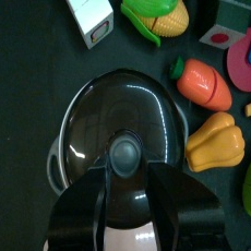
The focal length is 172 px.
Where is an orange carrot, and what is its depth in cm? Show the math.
Pixel: (204, 85)
Endpoints: (171, 69), (231, 98)
Apparent size = √((231 - 171)² + (98 - 69)²) = 67 px
Actual size ≈ 7.9 cm
Distance from the camera = focal length × actual size / apparent size = 172 × 7.9 / 67 = 20.3 cm
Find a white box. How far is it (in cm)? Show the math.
Pixel: (87, 19)
Endpoints: (78, 24), (112, 9)
Apparent size = √((112 - 78)² + (24 - 9)²) = 37 px
Actual size ≈ 4.3 cm
Distance from the camera = focal length × actual size / apparent size = 172 × 4.3 / 37 = 20.0 cm
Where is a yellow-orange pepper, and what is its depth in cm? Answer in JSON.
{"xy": [215, 140], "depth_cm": 19.3}
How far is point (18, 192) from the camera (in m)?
0.235
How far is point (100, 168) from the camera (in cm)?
11.1
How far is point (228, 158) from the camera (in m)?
0.191
